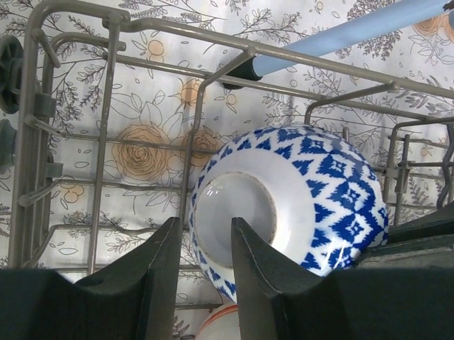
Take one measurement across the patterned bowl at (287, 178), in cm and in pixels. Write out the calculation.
Physical size ≈ 9.6 cm
Edges: (192, 231), (376, 176)
Apparent size = √((376 - 192)² + (231 - 176)²) = 192 px
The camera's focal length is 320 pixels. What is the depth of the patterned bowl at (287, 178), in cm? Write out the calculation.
Depth = focal length · physical size / apparent size = 320 · 9.6 / 192 = 16.0 cm
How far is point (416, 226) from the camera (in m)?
0.164
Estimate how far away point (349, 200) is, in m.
0.143
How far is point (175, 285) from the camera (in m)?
0.121
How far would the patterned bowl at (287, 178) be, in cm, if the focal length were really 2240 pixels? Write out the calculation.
Depth = focal length · physical size / apparent size = 2240 · 9.6 / 192 = 112.0 cm
